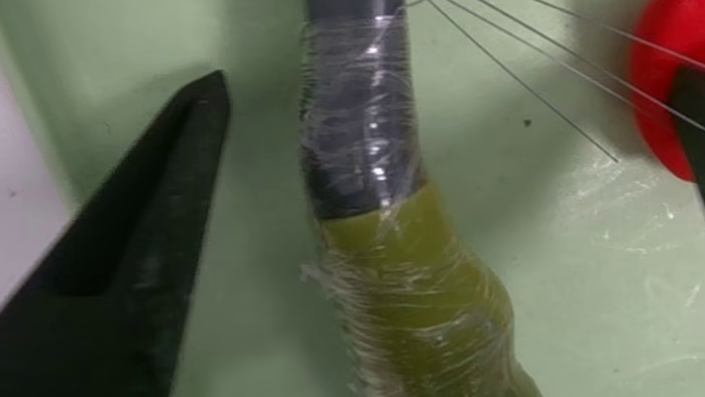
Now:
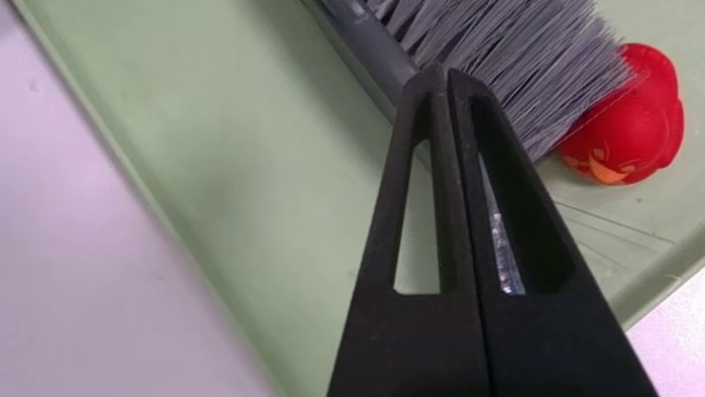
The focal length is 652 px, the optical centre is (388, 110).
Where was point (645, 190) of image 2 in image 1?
out of view
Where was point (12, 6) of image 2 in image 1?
out of view
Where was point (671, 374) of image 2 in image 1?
out of view
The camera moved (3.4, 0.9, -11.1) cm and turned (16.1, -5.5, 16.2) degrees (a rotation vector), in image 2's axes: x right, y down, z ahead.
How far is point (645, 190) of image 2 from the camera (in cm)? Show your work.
In image 1: out of view, so can't triangulate
Estimated depth ≈ 23.8 cm
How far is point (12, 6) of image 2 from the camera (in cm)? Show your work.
In image 1: out of view, so can't triangulate
Estimated depth ≈ 25.3 cm
